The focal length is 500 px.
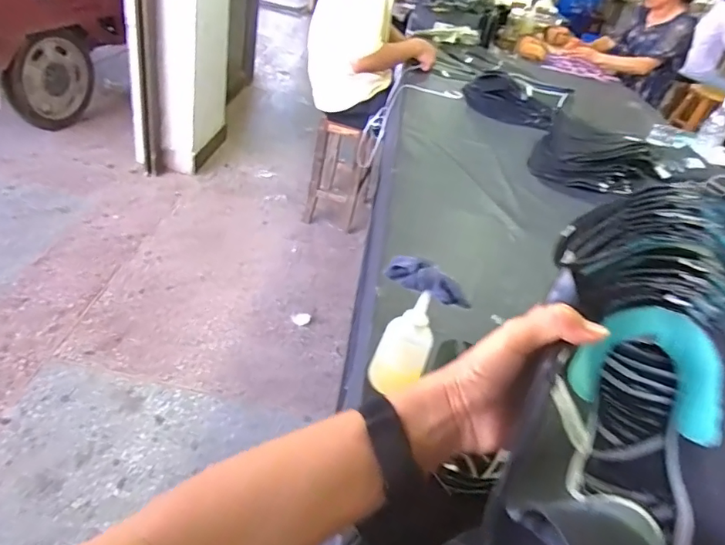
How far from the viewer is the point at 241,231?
193.2 centimetres

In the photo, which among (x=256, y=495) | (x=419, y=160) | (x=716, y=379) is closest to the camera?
(x=256, y=495)

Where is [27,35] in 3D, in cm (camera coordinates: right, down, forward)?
(-137.2, -97.1, 197.1)

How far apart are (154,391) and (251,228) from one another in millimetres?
798

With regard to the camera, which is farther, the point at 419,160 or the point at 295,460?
the point at 419,160

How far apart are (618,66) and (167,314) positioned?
2.182 metres

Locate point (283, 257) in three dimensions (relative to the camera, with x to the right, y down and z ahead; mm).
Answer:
(-301, -58, 1878)

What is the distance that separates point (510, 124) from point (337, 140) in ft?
2.813

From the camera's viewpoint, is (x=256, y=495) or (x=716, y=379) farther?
(x=716, y=379)

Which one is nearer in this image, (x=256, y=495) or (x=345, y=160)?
(x=256, y=495)

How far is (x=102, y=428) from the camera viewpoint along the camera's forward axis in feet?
4.104

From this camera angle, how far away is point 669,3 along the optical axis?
2.114m

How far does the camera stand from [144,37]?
1850mm

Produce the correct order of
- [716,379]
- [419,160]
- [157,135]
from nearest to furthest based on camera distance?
[716,379]
[419,160]
[157,135]

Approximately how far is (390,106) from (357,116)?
21.6cm

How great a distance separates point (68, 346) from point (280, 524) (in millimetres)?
1342

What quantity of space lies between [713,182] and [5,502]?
1877 millimetres

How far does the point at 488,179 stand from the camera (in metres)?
1.204

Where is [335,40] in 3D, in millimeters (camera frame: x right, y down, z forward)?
(-93, -780, 1649)

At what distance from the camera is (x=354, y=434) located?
12.89 inches

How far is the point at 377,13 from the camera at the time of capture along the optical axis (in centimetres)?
154.4

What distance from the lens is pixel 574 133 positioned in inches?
50.56

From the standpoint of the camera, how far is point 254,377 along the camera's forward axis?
4.698ft
